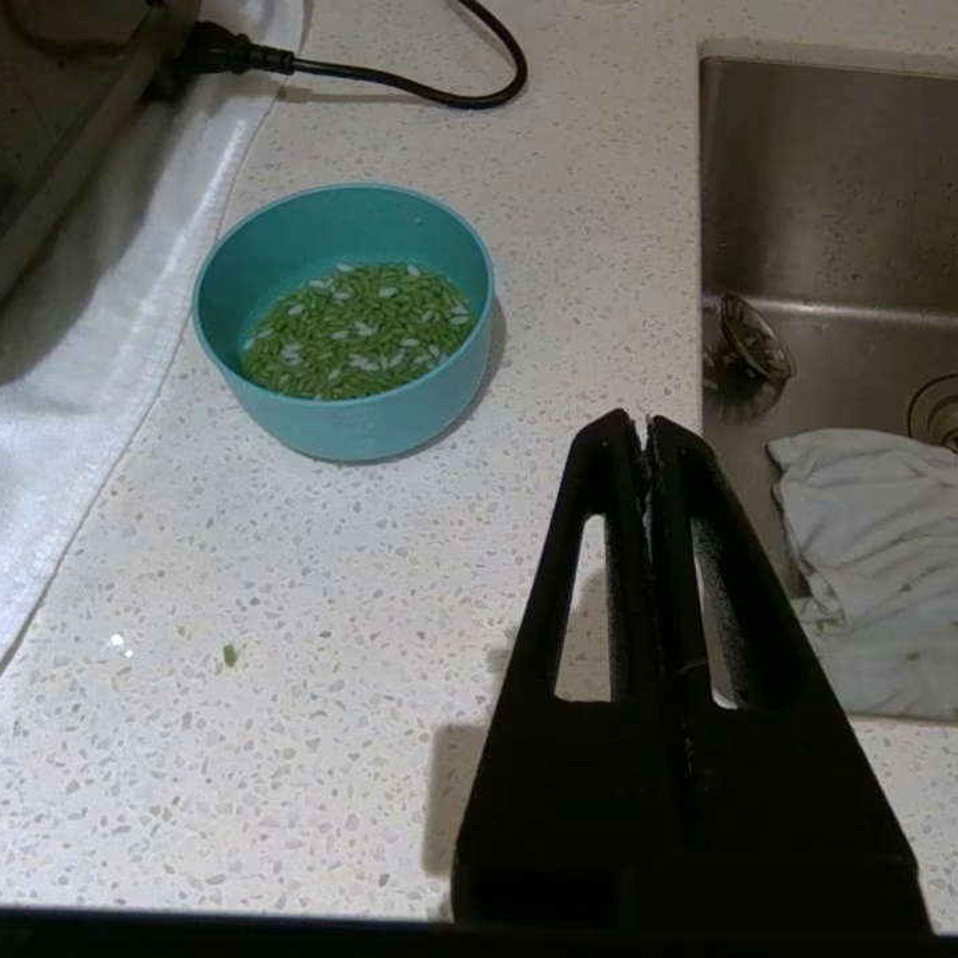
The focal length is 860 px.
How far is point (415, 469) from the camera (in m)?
0.349
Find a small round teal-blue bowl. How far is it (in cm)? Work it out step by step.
Pixel: (358, 221)
Opposite edges: (343, 185), (343, 461)
Size in pixels = 461 - 185 = 276 px
Actual size ≈ 11.4 cm
Depth = focal length · actual size / size in pixels = 860 · 11.4 / 276 = 35.5 cm
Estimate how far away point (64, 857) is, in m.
0.275
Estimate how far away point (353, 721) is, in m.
0.300
